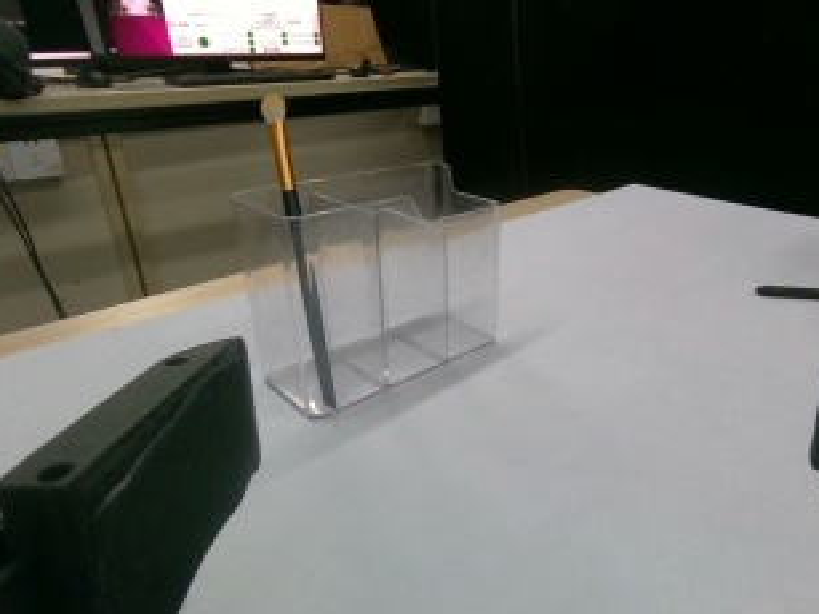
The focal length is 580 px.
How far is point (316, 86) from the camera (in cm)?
154.4
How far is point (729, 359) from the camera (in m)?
0.338
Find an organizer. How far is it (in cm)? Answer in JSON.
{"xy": [390, 286], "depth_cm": 28.2}
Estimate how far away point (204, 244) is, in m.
1.512
